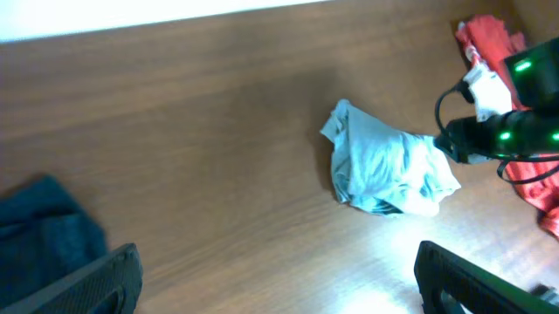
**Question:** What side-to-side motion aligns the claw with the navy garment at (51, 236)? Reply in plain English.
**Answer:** I'd say 28.6 cm left.

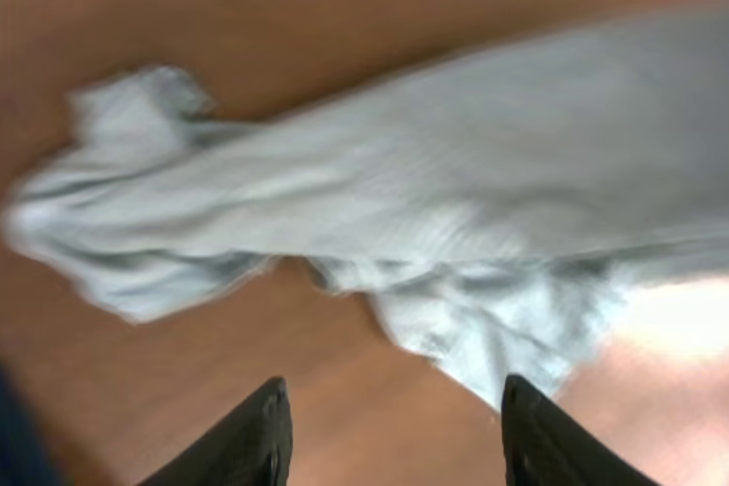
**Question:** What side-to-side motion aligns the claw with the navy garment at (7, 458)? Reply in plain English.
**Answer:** I'd say 23.2 cm left.

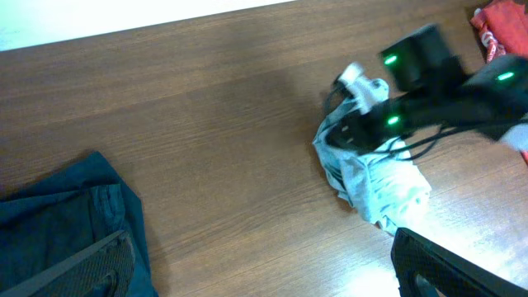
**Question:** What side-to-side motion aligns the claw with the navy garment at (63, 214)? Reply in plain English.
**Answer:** I'd say 28.9 cm left.

